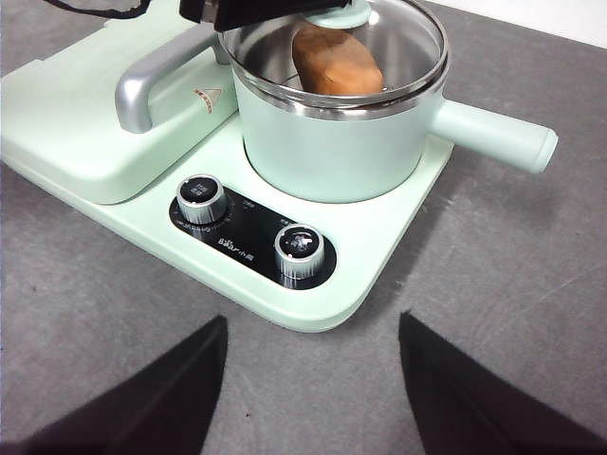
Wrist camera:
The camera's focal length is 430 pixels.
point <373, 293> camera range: 34.6 cm
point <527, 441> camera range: 6.5 cm
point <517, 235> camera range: 38.5 cm
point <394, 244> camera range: 31.2 cm
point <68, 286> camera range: 34.3 cm
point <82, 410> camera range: 7.6 cm
